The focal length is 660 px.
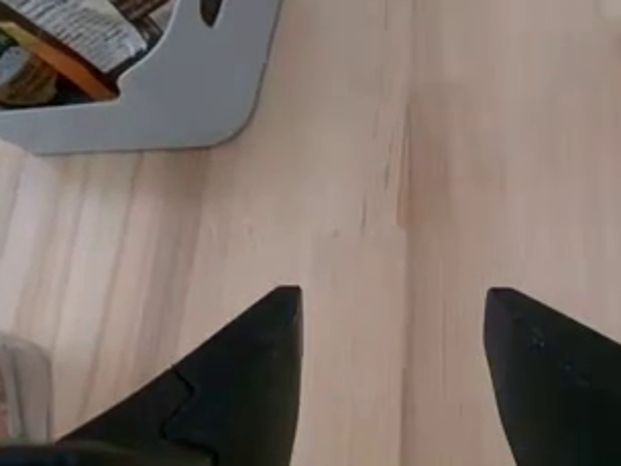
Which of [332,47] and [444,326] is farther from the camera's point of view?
[332,47]

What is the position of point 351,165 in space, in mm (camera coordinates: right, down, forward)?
(20, -33, 318)

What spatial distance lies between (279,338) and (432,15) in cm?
28.1

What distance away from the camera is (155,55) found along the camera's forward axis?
0.934 feet

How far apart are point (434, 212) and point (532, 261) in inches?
1.89

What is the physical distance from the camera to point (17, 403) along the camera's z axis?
1.121 ft

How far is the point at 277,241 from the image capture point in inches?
12.63

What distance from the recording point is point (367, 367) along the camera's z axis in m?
0.279

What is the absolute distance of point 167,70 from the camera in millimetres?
295

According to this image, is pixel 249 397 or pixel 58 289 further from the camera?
pixel 58 289

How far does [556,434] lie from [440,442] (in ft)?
0.612

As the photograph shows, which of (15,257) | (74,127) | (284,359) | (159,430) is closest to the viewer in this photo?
(159,430)

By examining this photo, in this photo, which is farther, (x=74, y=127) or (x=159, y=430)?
(x=74, y=127)

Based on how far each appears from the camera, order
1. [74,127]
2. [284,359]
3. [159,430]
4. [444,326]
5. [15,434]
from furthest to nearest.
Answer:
1. [74,127]
2. [15,434]
3. [444,326]
4. [284,359]
5. [159,430]

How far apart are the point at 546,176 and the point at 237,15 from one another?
17.3cm

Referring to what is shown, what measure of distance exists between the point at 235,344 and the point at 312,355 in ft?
0.695

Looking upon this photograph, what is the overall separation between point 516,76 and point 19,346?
29.1 cm

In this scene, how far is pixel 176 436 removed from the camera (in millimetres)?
62

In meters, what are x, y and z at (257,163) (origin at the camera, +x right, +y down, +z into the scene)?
(-0.027, -0.036, 0.343)

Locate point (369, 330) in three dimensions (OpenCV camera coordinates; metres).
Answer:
(0.026, 0.042, 0.284)

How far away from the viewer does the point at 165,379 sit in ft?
0.247

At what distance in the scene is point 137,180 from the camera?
1.237ft

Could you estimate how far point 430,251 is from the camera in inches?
11.20
